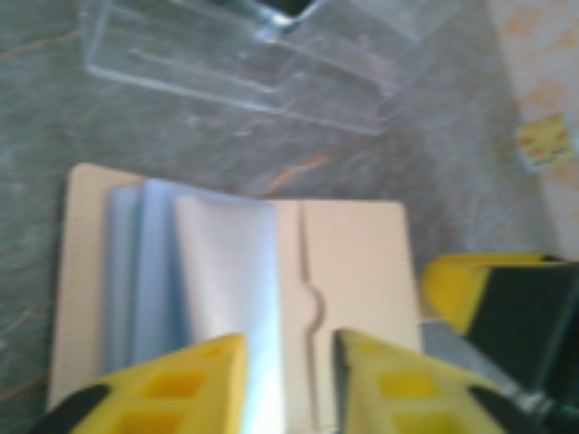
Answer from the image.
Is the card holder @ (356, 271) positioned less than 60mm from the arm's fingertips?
No
